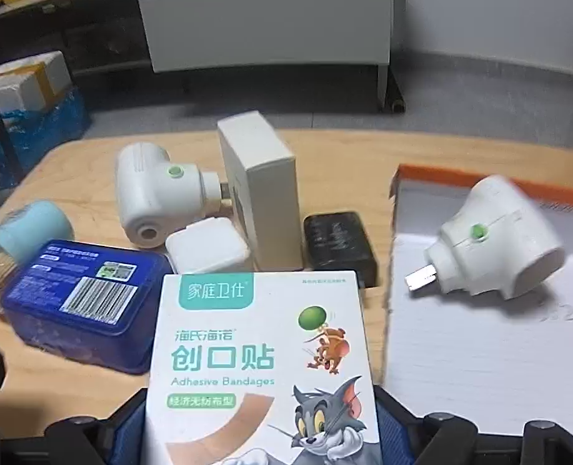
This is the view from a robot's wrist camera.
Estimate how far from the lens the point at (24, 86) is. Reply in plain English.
Seen from the camera, the point at (24, 86) lies at a depth of 98.1 centimeters.
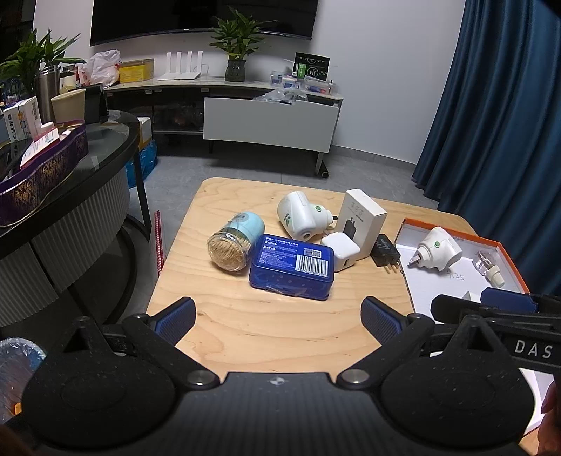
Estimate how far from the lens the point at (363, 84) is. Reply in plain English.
Seen from the camera, the point at (363, 84) lies at a depth of 128.1 centimeters.
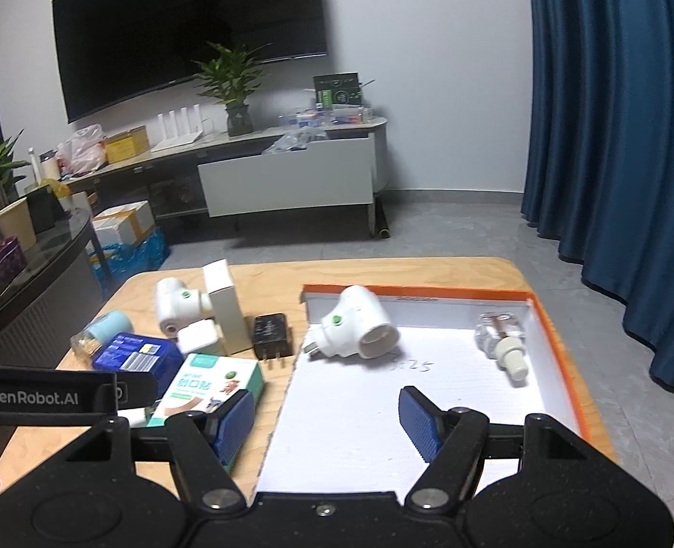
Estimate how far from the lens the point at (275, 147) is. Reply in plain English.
Seen from the camera, the point at (275, 147) lies at a depth of 112.3 centimeters.
